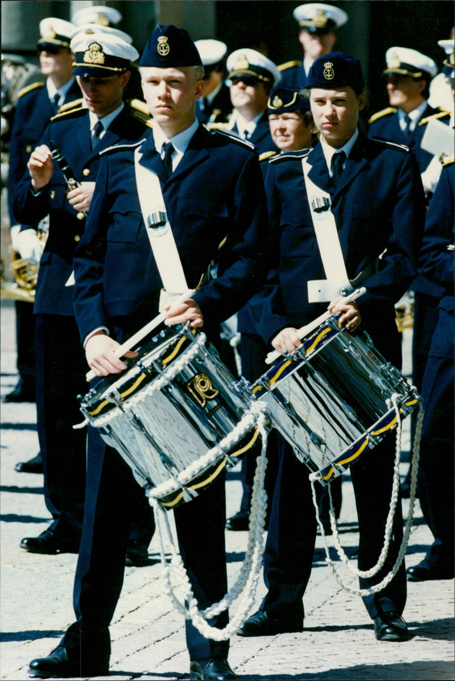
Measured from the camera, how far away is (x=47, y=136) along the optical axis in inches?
409

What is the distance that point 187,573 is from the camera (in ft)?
24.6

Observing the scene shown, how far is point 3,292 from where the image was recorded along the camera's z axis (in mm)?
15257

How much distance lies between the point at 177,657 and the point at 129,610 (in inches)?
44.0

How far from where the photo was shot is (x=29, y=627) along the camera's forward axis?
8.52m

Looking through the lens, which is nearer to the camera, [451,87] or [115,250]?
[115,250]

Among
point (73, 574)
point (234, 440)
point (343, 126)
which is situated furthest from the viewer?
point (73, 574)

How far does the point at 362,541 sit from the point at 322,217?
4.06 feet

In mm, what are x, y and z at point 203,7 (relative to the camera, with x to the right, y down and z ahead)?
(-110, -1556, 11089)

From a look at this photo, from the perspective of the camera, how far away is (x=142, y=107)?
9938 millimetres

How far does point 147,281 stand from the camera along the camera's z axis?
292 inches

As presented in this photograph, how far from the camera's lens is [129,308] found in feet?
24.5

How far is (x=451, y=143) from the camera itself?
32.8ft

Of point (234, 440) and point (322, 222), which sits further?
point (322, 222)

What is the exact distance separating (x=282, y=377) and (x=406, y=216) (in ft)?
3.04

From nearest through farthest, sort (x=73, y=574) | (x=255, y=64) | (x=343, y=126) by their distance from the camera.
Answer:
1. (x=343, y=126)
2. (x=73, y=574)
3. (x=255, y=64)

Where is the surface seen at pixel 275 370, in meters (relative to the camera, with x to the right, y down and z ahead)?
(0.16, 0.10, 7.76)

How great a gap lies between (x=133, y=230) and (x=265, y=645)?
5.74 ft

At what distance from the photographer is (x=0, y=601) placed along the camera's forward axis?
9.13 m

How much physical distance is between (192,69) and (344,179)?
117cm

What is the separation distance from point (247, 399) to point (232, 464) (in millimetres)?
224

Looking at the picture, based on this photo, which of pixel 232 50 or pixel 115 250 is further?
pixel 232 50

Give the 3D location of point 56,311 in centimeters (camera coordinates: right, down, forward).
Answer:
(-75, -13, 1046)
